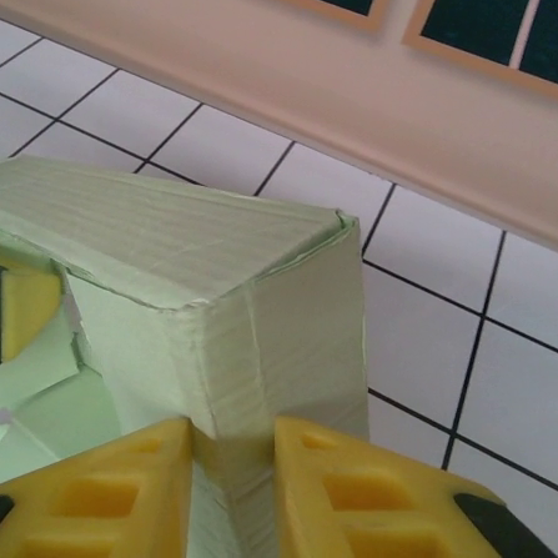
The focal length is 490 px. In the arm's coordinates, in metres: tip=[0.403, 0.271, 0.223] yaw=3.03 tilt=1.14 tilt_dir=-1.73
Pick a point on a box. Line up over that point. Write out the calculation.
Box: at (196, 259)
Spot straight below the gripper: (230, 445)
Error right in the picture ≈ -0.008 m
Error up in the picture ≈ 0.025 m
Picture right, in the arm's axes = (cos(yaw), sin(yaw)) = (cos(3.03), sin(3.03)) = (-0.994, 0.111)
Picture up, in the arm's axes = (-sin(yaw), cos(yaw)) = (-0.111, -0.994)
Move = error right × picture right + error up × picture up = -0.008 × (-0.994, 0.111) + 0.025 × (-0.111, -0.994) = (0.005, -0.026) m
Target = tip + move = (0.403, 0.271) + (0.005, -0.026) = (0.408, 0.245) m
Distance to move = √(0.005² + (-0.026)²) = 0.026 m
Lined up already (within 0.02 m)? 0.026 ≥ 0.02, so no
